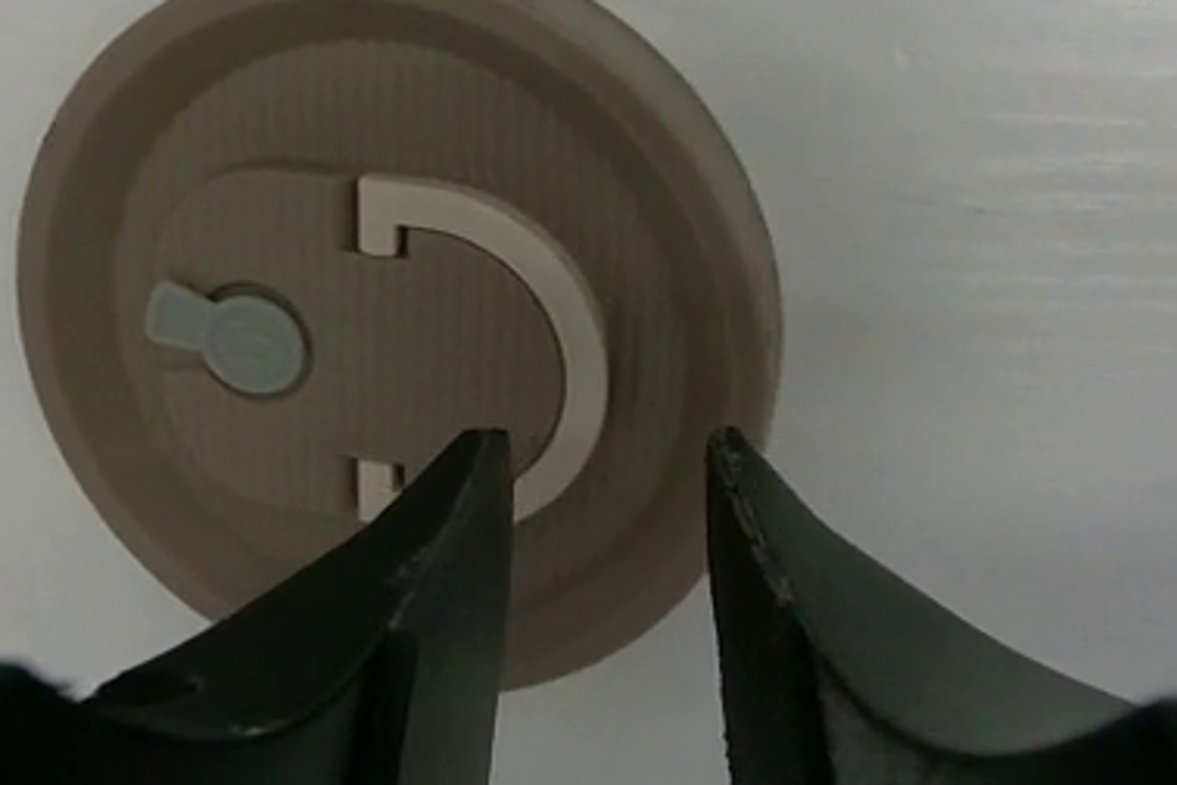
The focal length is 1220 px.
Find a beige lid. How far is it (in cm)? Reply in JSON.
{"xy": [375, 200], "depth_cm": 16.9}
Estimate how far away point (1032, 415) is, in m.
0.18
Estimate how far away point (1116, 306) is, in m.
0.17
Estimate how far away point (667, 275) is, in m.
0.17
